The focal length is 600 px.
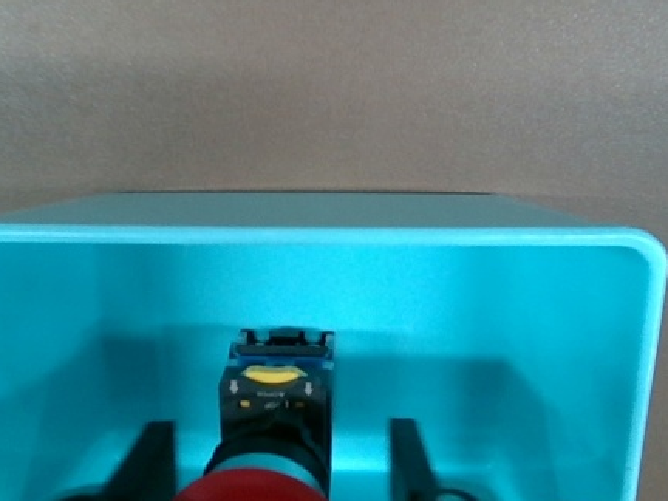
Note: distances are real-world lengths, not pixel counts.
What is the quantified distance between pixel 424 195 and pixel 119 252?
0.093m

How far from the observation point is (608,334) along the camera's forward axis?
0.125 m

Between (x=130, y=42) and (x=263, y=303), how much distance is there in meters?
0.086

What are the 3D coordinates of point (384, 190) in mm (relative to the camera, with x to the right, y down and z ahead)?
(15, -18, 178)

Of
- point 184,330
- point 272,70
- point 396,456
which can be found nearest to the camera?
point 396,456

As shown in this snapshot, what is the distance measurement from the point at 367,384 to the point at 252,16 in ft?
0.382

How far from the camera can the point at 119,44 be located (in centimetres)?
16.6

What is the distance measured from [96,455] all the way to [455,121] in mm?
150

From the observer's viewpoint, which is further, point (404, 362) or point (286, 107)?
point (404, 362)

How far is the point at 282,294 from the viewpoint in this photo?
7.28 inches

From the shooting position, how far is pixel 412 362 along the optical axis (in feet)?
0.624

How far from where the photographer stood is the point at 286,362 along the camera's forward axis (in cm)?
16.0

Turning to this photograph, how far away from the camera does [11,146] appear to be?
0.173 meters

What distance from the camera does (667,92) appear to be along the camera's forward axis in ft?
0.552

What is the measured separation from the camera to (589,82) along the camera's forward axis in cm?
16.8

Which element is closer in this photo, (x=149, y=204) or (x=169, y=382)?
(x=149, y=204)

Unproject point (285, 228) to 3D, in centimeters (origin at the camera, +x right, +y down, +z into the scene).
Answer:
(-0.9, -0.4, 11.2)
